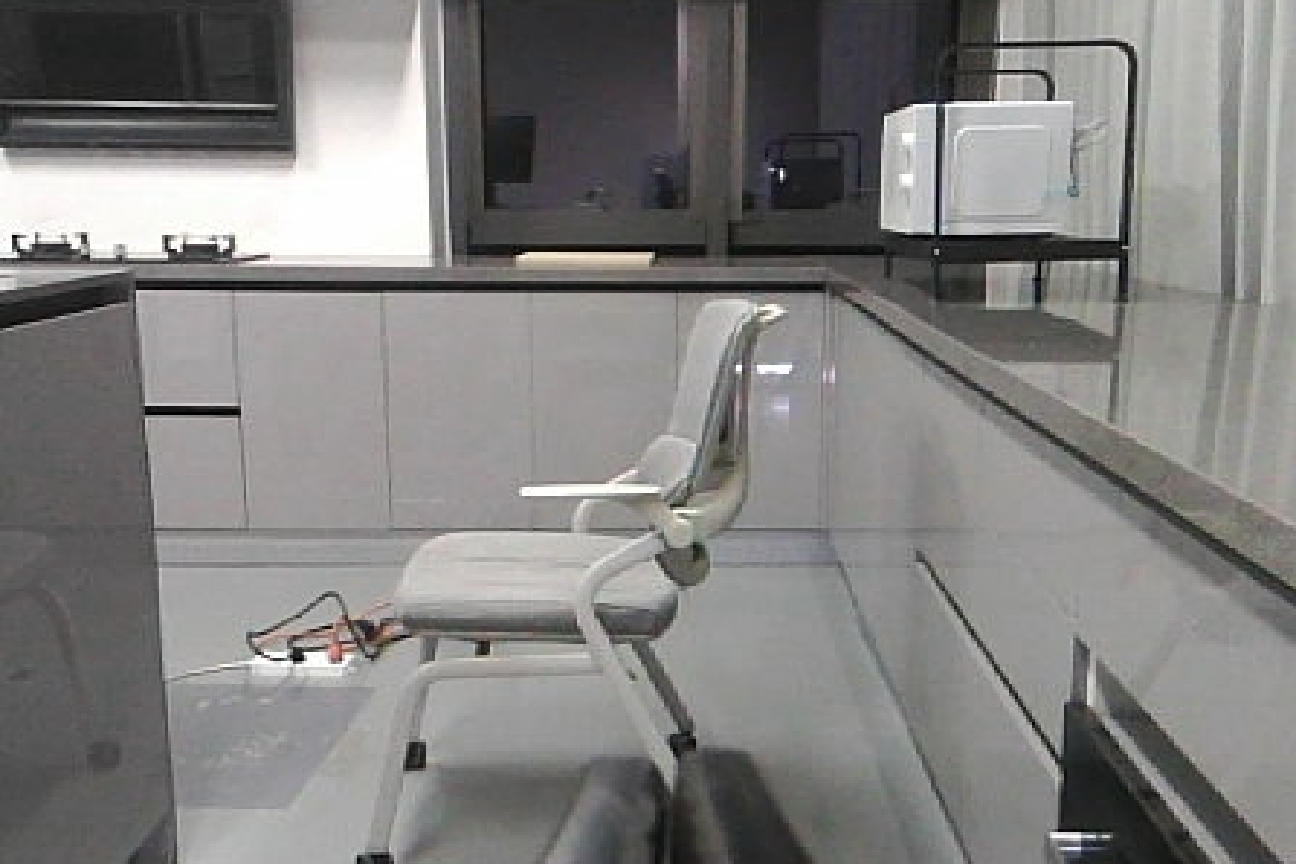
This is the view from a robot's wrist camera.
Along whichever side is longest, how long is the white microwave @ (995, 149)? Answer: I'd put the white microwave @ (995, 149) at 0.40 metres.
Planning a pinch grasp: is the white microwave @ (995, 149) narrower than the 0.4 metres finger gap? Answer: Yes.
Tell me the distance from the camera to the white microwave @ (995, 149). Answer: It's 2.71 metres away.
